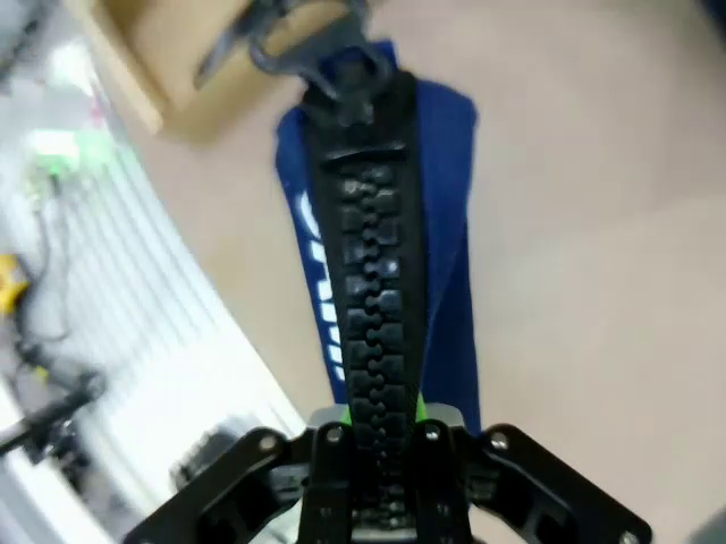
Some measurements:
**Tell me which of the point at (182, 308) and the point at (297, 460) is more distant from the lens.
a) the point at (182, 308)
b) the point at (297, 460)**
a)

**Please determine how far apart the point at (297, 460) and the point at (182, 308) are.
a) 495mm
b) 232mm**
a)

**what is distance between the point at (207, 321) and the point at (84, 219)
a) 129mm
b) 273mm
c) 187mm
d) 398mm**
b)

**When you look at this photo, can you tell me which of the two, the point at (368, 99) or the point at (84, 219), is positioned farther away from the camera that took it?
a) the point at (84, 219)
b) the point at (368, 99)**
a)

**Say which is more distant from the camera: the point at (538, 465) or the point at (682, 287).
a) the point at (538, 465)
b) the point at (682, 287)**
b)

**Depth of the point at (207, 321) from the viewer?
a) 116mm
b) 535mm
c) 249mm**
b)

**Distance of the point at (682, 287) relative to the point at (538, 465)?
a) 653mm
b) 1217mm
c) 188mm
d) 351mm**
d)

